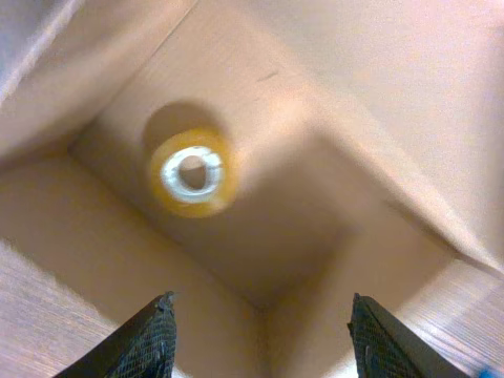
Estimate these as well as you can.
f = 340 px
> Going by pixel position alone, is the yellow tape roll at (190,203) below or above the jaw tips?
Above.
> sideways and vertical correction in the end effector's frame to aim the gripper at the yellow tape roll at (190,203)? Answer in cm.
4.9 cm left, then 2.9 cm down.
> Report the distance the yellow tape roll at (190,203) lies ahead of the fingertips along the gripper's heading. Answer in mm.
124 mm.
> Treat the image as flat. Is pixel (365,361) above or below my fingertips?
Below.
